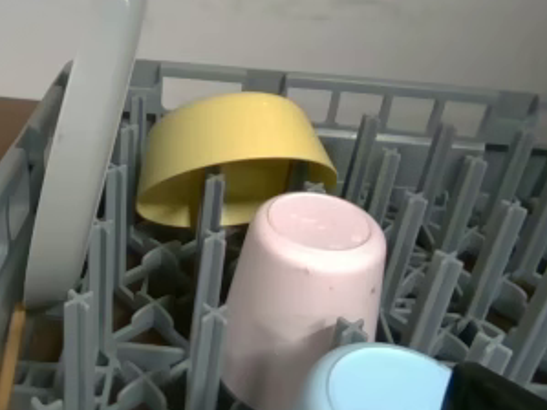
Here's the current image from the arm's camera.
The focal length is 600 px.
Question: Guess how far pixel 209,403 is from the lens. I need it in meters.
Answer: 0.253 meters

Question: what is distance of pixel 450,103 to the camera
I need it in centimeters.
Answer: 51.9 centimeters

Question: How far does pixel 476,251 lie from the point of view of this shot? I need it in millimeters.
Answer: 459 millimeters

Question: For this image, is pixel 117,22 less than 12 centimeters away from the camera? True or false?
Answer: False

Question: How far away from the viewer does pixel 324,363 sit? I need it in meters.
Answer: 0.202 meters

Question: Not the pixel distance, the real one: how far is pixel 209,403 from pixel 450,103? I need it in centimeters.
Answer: 35.6 centimeters

